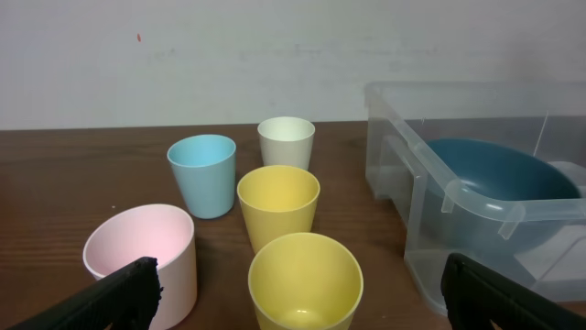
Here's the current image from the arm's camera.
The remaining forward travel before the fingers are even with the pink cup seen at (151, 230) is 5.4 in.
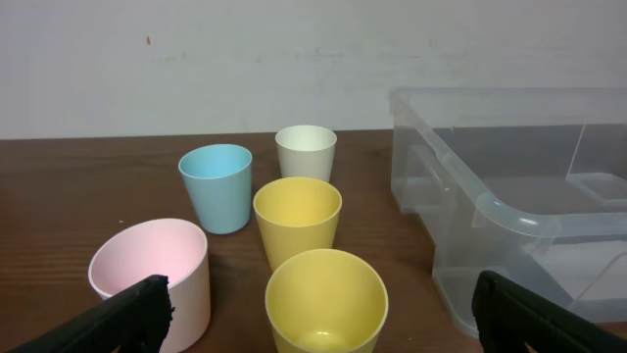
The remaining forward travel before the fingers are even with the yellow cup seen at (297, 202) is 8.0 in.
